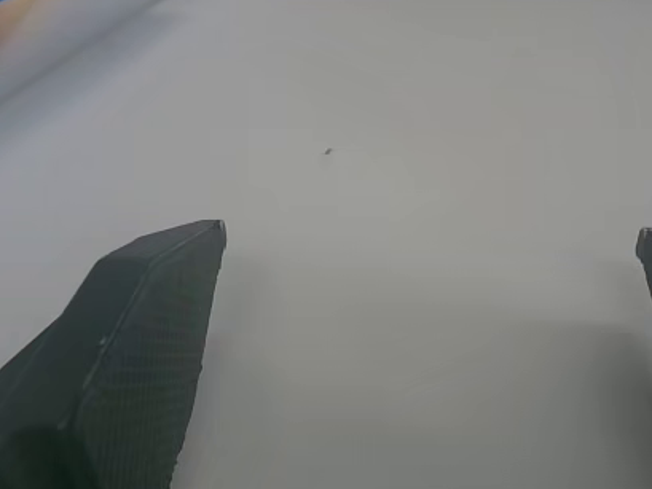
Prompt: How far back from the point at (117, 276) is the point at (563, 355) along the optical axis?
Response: 2.4 cm

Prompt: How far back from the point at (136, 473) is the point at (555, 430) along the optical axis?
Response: 2.0 cm

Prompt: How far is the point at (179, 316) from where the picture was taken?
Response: 8.3 cm

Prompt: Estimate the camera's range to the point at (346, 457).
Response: 9.2 cm

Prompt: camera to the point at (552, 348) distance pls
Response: 9.9 cm

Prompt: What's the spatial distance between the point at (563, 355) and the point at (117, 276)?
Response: 6.7 cm

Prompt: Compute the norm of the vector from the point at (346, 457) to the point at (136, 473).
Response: 3.2 cm

